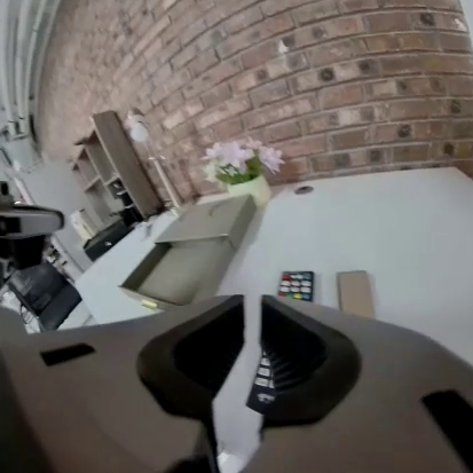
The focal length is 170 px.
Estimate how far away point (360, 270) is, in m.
0.216
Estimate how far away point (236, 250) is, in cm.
35.8
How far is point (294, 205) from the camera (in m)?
0.446
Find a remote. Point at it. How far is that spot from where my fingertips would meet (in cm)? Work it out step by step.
Where the fingertips would meet: pixel (240, 295), depth ≈ 10.7 cm
Remote: pixel (294, 285), depth ≈ 22.6 cm
Ahead = object depth − fingertip depth = 22.6 − 10.7 = 11.9 cm
Right of the fingertips ≈ 6.7 cm
Down from the fingertips ≈ 4.7 cm
Straight-line distance = √(ahead² + right² + down²) = √(11.9² + 6.7² + 4.7²) = 14.4 cm
